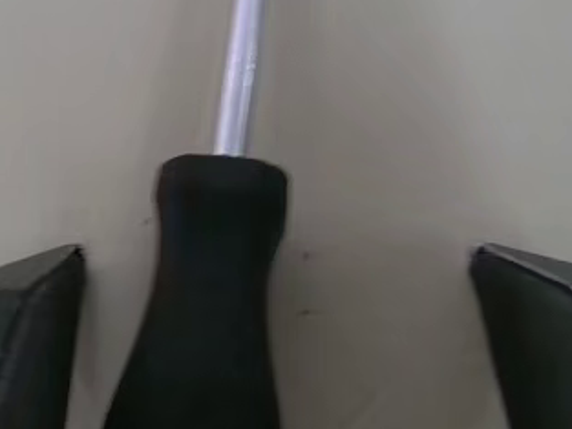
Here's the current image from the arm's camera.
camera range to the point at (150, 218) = 0.103m.
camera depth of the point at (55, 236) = 0.102m.
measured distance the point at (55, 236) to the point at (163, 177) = 0.019m.
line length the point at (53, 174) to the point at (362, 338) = 0.050m.
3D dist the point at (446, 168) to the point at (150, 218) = 0.043m.
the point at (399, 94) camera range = 0.112m.
